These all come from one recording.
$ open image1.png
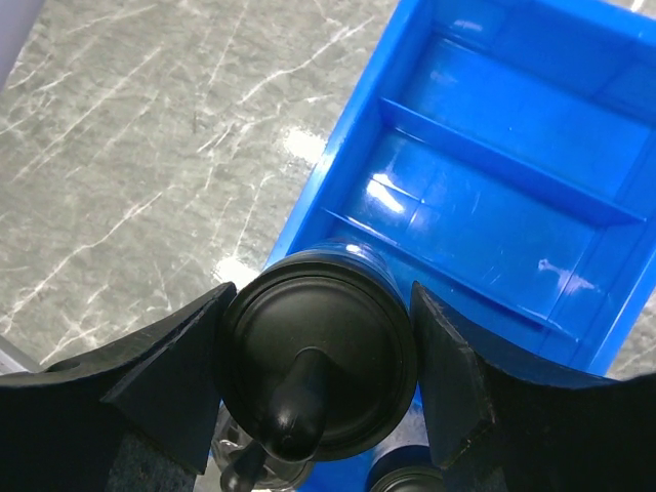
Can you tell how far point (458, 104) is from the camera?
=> ~31.2cm.
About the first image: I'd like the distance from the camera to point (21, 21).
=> ~38.0cm.
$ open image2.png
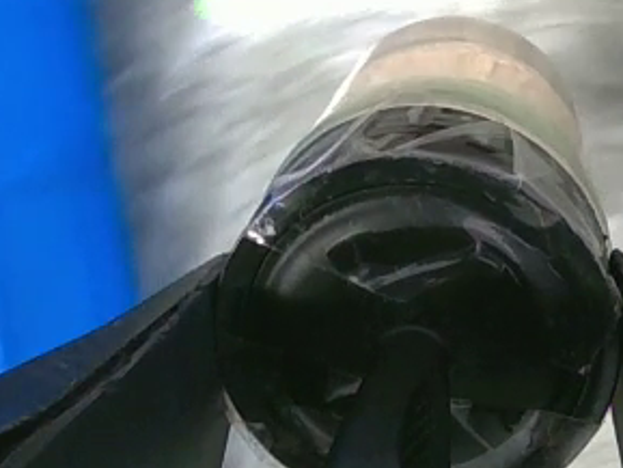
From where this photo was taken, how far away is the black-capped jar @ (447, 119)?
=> ~12.9cm.
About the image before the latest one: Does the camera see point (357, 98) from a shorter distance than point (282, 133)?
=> Yes.
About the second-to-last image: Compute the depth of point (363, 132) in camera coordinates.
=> ~27.0cm.
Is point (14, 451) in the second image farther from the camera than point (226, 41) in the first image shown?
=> No.
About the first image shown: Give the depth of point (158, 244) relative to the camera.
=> ~35.8cm.
